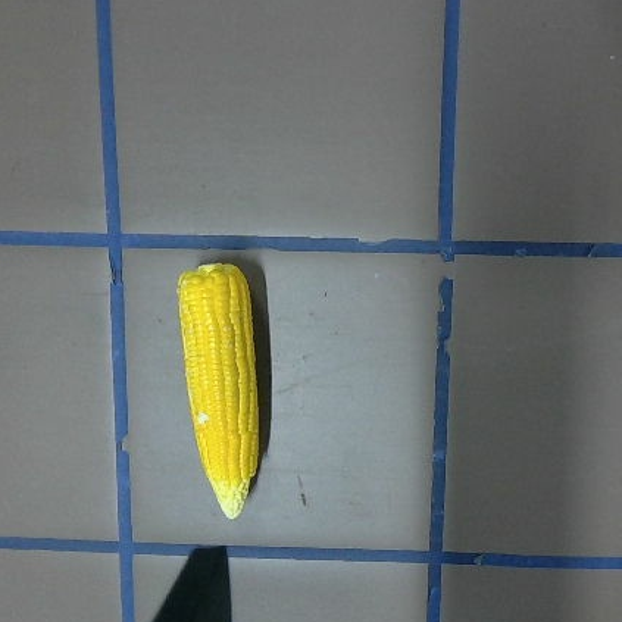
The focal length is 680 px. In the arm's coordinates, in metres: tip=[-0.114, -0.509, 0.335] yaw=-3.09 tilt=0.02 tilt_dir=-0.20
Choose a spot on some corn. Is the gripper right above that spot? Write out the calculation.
Corn: pixel (216, 321)
Going straight down, the gripper lands at: (407, 343)
Error right in the picture ≈ -0.129 m
Error up in the picture ≈ 0.024 m
Picture right, in the arm's axes = (cos(yaw), sin(yaw)) = (cos(-3.09), sin(-3.09)) = (-0.999, -0.052)
Picture up, in the arm's axes = (-sin(yaw), cos(yaw)) = (0.052, -0.999)
Move = error right × picture right + error up × picture up = -0.129 × (-0.999, -0.052) + 0.024 × (0.052, -0.999) = (0.130, -0.017) m
New position = tip + move = (-0.114, -0.509) + (0.130, -0.017) = (0.016, -0.526) m
Length of the move = √(0.130² + (-0.017)²) = 0.131 m
Lined up (within 0.02 m)? 0.131 ≥ 0.02, so no
